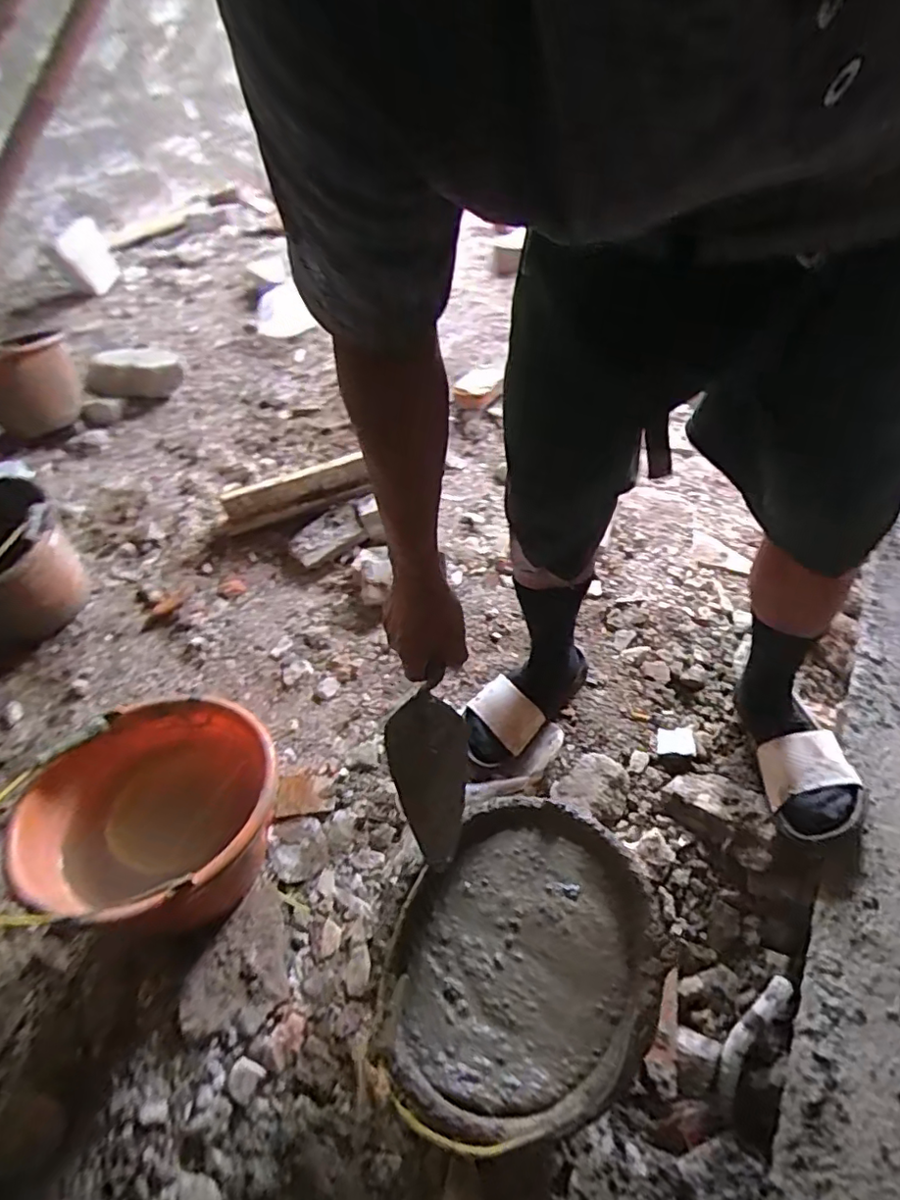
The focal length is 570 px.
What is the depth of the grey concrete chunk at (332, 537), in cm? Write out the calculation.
Edges: (289, 556), (357, 516)
True size ≈ 15.7 cm
Size in pixels = √((357 − 289)² + (556 − 516)²) = 79 px
Depth = focal length × true size / size in pixels = 570 × 15.7 / 79 = 113.3 cm
